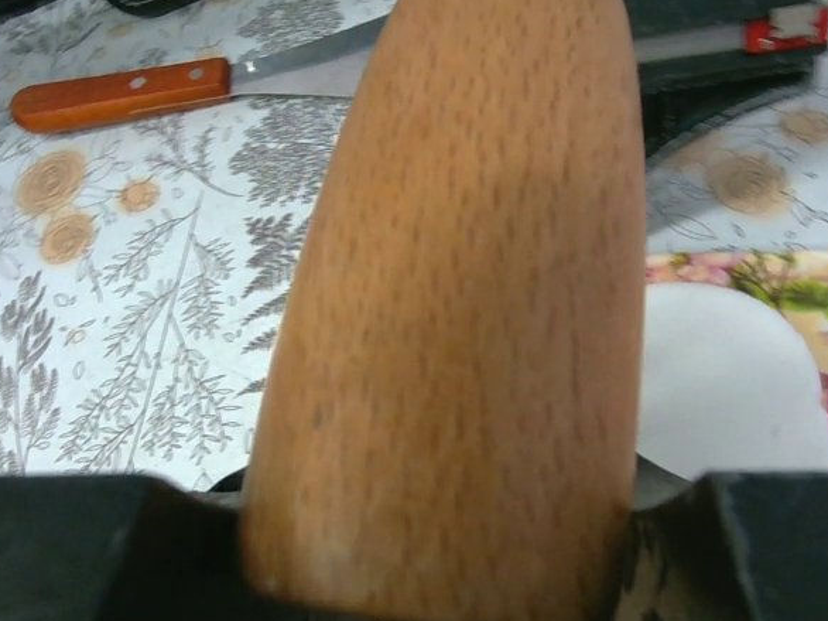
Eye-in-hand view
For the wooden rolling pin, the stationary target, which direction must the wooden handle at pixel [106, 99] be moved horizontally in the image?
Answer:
right
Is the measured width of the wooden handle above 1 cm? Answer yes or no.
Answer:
yes
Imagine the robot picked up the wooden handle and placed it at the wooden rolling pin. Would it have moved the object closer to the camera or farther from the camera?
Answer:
closer
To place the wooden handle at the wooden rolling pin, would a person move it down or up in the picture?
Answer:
down
